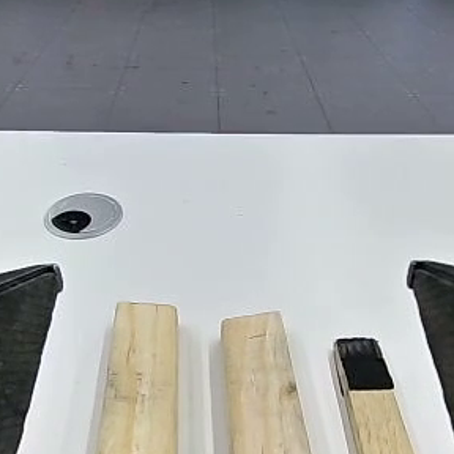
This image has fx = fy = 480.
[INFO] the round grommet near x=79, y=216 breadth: 6 cm
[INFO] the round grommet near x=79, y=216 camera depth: 37 cm
